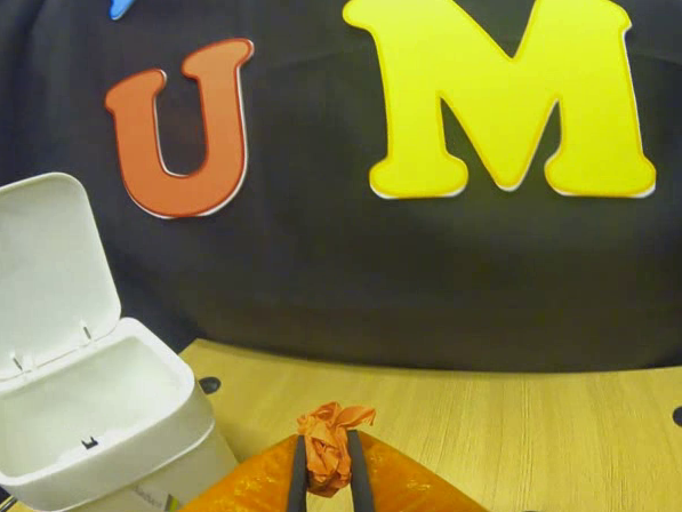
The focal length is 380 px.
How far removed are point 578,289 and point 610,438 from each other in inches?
11.32

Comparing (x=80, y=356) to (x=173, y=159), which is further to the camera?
(x=173, y=159)

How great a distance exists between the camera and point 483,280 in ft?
1.450

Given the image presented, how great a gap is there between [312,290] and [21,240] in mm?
396

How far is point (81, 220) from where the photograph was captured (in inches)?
13.18

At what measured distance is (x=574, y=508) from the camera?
0.931ft

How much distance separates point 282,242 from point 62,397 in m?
0.392

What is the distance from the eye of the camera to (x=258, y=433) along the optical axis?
0.532 metres

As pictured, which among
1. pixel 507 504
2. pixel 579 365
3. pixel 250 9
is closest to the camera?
pixel 507 504

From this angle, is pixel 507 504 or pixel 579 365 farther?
pixel 579 365

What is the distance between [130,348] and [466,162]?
0.475 metres

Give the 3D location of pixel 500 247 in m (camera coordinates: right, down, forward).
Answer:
(0.198, -0.014, 0.419)

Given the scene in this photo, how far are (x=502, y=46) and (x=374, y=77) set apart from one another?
16.3cm

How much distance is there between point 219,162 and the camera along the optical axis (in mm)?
477

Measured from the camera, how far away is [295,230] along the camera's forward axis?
486mm

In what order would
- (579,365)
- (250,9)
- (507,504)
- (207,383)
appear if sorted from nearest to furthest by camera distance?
(507,504)
(250,9)
(579,365)
(207,383)

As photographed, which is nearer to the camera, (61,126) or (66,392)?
(66,392)

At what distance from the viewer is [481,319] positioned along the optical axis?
46.8 cm

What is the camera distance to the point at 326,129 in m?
0.427

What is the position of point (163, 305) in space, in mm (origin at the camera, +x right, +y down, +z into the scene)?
(-324, 101, 603)

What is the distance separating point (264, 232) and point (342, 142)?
177 mm

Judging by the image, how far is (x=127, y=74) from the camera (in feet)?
1.437

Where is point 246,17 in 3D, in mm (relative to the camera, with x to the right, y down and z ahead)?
(-127, -378, 389)
